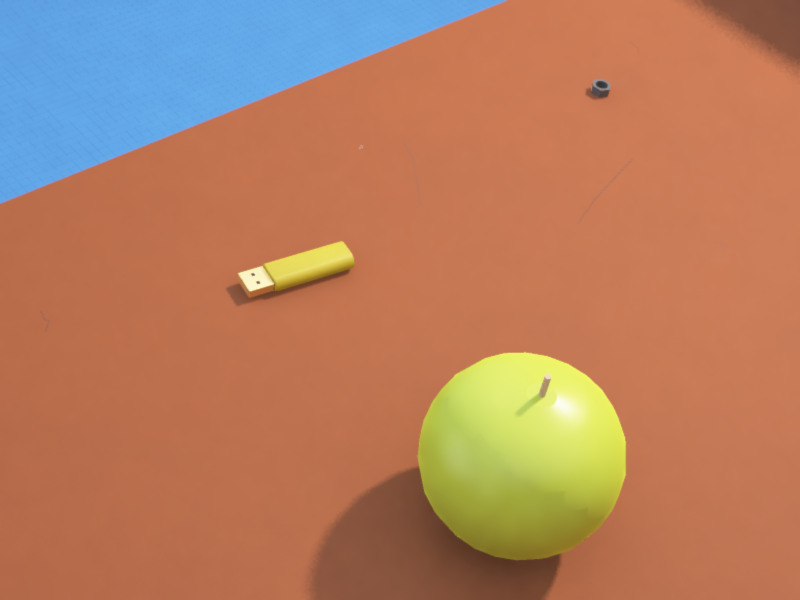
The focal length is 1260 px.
When you look at this photo, can you tell me which of the two, point column 147, row 451 or the nut at column 600, row 88, is positioned farther away from the camera that took it? The nut at column 600, row 88.
What's the depth to point column 484, row 533? 44.2 cm.
Range to point column 521, row 508? 43.2 cm.
Camera distance of the USB stick at column 296, row 269? 55.5 cm.
Tell me the distance between the camera and point column 480, row 458. 43.3 cm.
Looking at this photo, what's the depth of point column 441, row 141? 64.5 cm.
Distance from camera: which is greater, point column 518, row 78 or point column 456, row 434? Point column 518, row 78.
